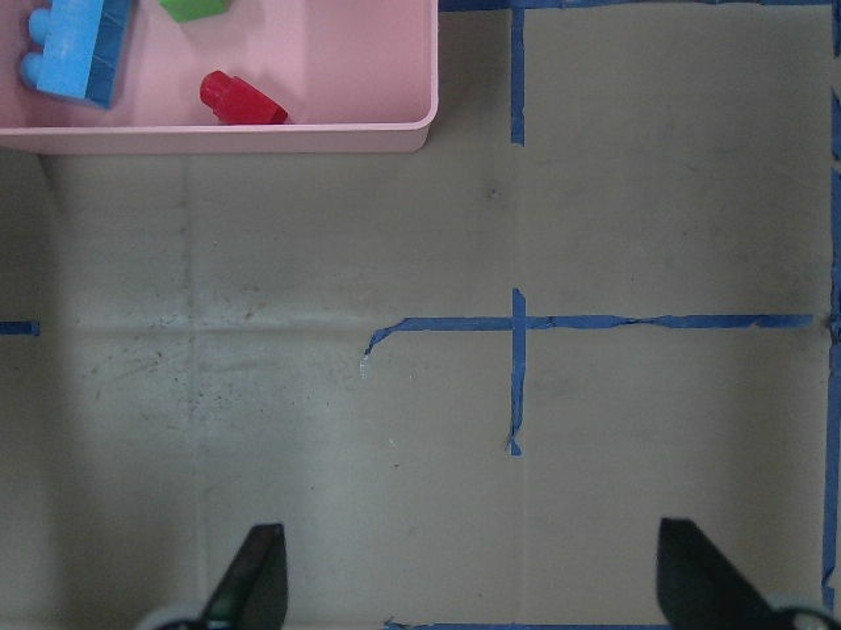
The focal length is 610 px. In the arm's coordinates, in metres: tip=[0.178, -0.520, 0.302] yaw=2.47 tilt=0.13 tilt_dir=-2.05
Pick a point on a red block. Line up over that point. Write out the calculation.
Red block: pixel (234, 99)
Going straight down, the gripper lands at: (451, 398)
Error right in the picture ≈ -0.150 m
Error up in the picture ≈ 0.219 m
Picture right, in the arm's axes = (cos(yaw), sin(yaw)) = (cos(2.47), sin(2.47)) = (-0.783, 0.622)
Picture up, in the arm's axes = (-sin(yaw), cos(yaw)) = (-0.622, -0.783)
Move = error right · picture right + error up · picture up = -0.150 · (-0.783, 0.622) + 0.219 · (-0.622, -0.783) = (-0.019, -0.265) m
Goal = tip + move = (0.178, -0.520) + (-0.019, -0.265) = (0.159, -0.785) m
Distance to move = √((-0.019)² + (-0.265)²) = 0.266 m
Lined up already (within 0.02 m)? 0.266 ≥ 0.02, so no
